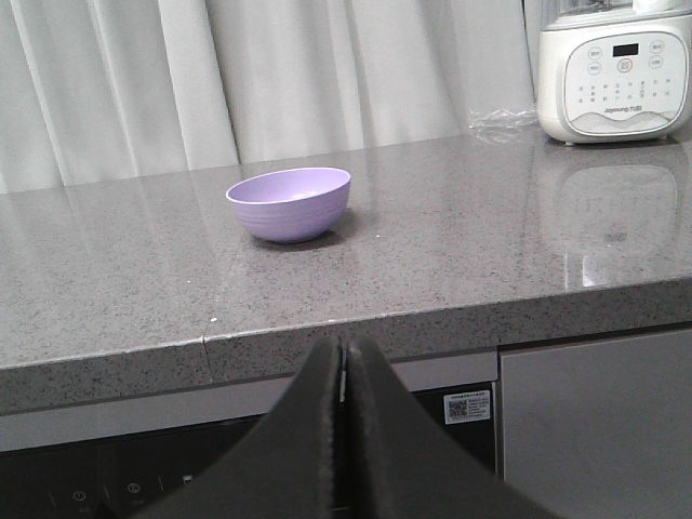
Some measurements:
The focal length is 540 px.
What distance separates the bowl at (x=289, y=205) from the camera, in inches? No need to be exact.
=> Depth: 20 inches.
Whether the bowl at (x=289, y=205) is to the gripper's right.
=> no
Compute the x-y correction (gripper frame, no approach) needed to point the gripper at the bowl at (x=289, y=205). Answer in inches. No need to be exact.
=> It's 2 inches left and 3 inches down.
